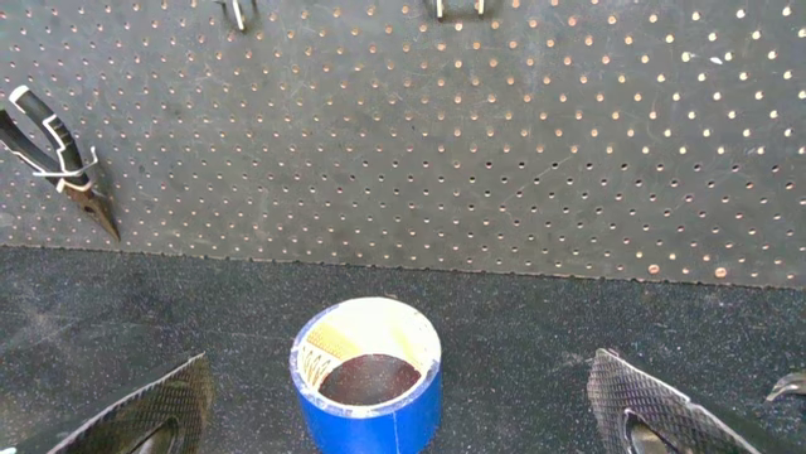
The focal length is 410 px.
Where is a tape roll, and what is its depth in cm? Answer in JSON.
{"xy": [368, 327], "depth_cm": 29.2}
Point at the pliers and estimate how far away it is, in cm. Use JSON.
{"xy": [63, 172], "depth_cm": 37.2}
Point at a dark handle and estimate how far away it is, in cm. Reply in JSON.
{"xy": [23, 98], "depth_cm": 32.8}
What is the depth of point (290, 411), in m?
0.267
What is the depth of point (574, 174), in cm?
32.3
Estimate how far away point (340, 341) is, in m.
0.290
